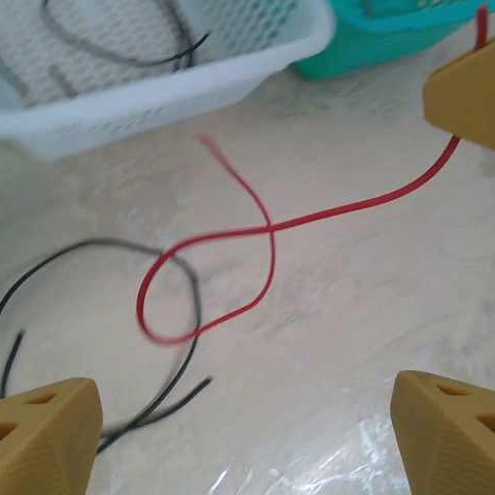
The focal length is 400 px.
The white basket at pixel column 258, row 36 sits 0.33m from the gripper's fingertips.
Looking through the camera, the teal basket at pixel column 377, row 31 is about 0.30m away.
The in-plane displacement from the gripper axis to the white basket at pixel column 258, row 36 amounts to 0.01m to the right and 0.08m up.
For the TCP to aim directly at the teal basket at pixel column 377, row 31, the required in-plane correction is 0.10m to the right and 0.08m up.
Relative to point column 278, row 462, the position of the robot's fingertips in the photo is higher.
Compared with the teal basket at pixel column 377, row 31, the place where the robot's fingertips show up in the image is lower.
